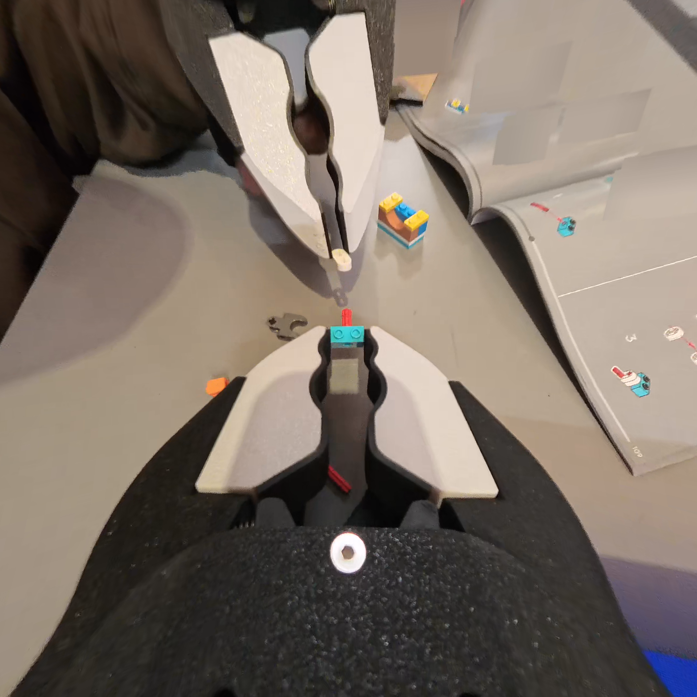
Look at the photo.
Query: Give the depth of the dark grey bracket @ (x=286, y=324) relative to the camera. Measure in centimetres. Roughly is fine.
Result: 18
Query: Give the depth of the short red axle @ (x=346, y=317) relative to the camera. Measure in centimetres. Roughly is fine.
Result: 14
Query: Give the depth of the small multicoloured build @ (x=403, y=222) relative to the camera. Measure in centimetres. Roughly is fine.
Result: 21
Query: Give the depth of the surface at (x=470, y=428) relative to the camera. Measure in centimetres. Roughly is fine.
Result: 8
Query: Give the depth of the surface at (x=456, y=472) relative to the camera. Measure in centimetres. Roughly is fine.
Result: 7
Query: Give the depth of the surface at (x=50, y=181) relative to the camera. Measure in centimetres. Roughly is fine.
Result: 23
